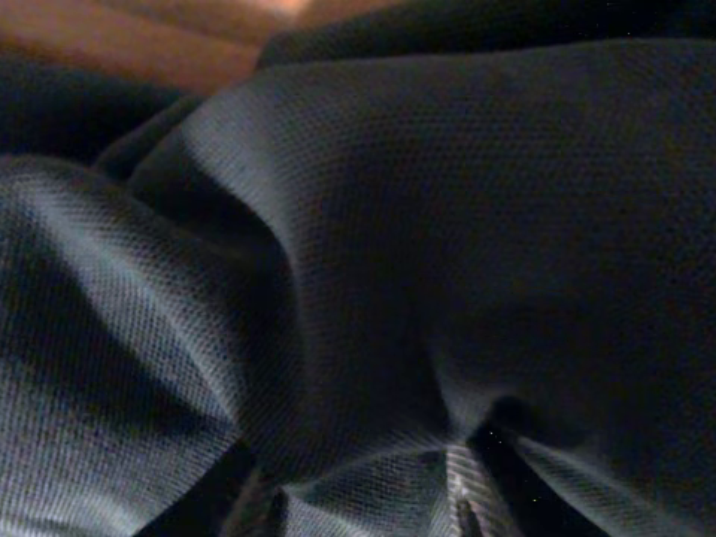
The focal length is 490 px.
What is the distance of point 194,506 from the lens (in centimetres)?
6.1

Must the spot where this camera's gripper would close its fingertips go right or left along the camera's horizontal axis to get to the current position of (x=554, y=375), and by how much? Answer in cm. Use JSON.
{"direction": "right", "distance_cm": 3.1}

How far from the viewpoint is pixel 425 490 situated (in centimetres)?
9.3

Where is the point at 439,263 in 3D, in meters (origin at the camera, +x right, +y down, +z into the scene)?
(0.013, -0.001, 0.078)

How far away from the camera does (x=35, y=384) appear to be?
0.287 feet

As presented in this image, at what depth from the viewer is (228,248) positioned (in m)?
0.084

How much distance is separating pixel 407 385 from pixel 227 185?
4.5cm

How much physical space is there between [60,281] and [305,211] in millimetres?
49

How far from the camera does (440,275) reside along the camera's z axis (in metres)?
0.079

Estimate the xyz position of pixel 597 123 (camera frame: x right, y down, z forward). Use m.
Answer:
(0.036, -0.022, 0.072)

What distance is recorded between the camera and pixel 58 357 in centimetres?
8.8

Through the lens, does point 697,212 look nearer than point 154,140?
Yes

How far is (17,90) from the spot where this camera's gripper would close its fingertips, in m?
0.103

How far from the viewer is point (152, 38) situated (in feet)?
0.313

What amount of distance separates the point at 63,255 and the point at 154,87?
0.038 metres

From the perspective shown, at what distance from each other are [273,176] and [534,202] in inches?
1.60

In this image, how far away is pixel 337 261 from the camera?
0.077 m

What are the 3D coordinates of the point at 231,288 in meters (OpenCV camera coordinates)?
(-0.021, 0.003, 0.081)

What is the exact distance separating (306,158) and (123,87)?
0.171 feet

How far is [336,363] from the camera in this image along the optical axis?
0.079 meters

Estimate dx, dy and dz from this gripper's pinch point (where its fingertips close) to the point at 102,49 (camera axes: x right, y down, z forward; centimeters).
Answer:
(-5.4, -8.0, 0.5)

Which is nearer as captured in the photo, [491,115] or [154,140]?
[491,115]

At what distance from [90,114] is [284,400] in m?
0.073
